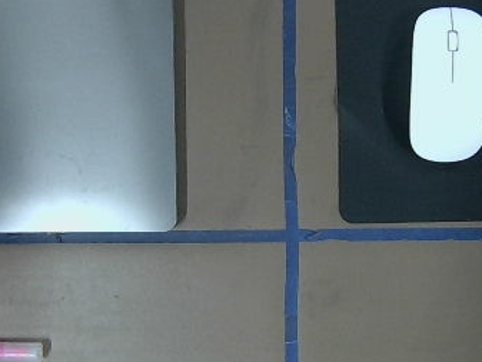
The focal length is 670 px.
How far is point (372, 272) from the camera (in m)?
0.52
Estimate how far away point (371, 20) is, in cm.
50.3
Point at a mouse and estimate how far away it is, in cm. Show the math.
Location: (451, 40)
Edge pixels: (447, 162), (453, 8)
Size in the image = sqrt((453 - 447)**2 + (162 - 8)**2) = 154 px
Actual size ~ 11.2 cm
Distance from the camera = focal length * actual size / size in the image = 670 * 11.2 / 154 = 48.7 cm
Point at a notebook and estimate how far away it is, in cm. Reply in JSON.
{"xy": [0, 79], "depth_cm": 50.3}
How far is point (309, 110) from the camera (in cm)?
51.0
